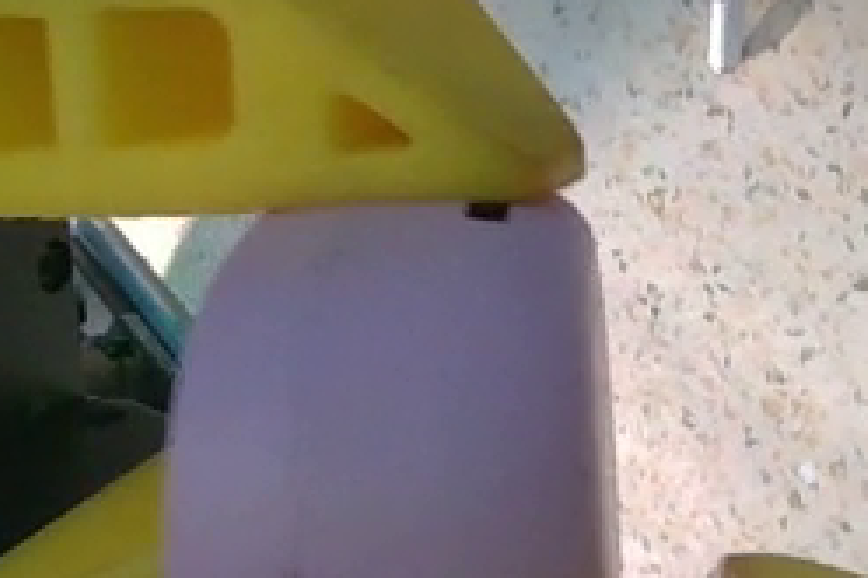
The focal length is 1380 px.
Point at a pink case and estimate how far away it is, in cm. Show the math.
Position in the image: (386, 485)
Edges: (170, 536), (615, 518)
Size in pixels = sqrt((615 - 170)^2 + (536 - 518)^2) = 445 px
Real size ≈ 2.7 cm
Distance = focal length * real size / size in pixels = 1380 * 2.7 / 445 = 8.4 cm
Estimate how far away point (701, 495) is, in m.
0.28
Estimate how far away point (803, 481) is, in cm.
25.4
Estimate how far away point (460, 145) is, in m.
0.10
